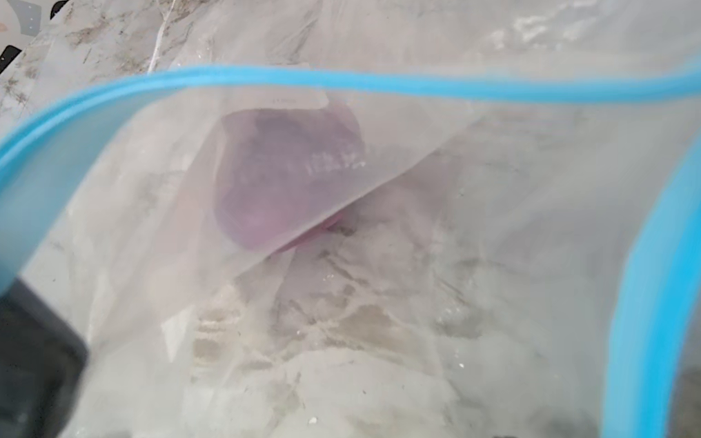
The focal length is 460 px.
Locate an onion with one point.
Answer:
[285, 176]

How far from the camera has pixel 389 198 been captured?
0.23 m

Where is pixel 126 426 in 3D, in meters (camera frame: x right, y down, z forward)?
(-0.116, 0.100, 0.238)

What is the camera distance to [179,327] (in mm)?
248

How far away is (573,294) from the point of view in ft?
0.59

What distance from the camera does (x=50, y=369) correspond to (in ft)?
0.20

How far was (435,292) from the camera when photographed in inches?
7.87

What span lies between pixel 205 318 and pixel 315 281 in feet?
0.22

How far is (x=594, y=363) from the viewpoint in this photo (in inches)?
6.64

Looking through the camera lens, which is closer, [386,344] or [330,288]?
[386,344]

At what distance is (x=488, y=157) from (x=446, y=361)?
8.6 centimetres

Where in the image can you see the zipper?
[385,83]

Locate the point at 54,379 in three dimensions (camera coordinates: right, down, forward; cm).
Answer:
(-4.0, 2.0, 6.1)

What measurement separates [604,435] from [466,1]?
0.20 metres

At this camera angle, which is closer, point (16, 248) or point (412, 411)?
point (16, 248)

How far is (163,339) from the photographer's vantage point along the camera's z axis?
0.25m

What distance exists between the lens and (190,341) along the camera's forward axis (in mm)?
242

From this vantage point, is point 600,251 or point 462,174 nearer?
point 600,251

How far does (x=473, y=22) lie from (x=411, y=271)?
130 millimetres
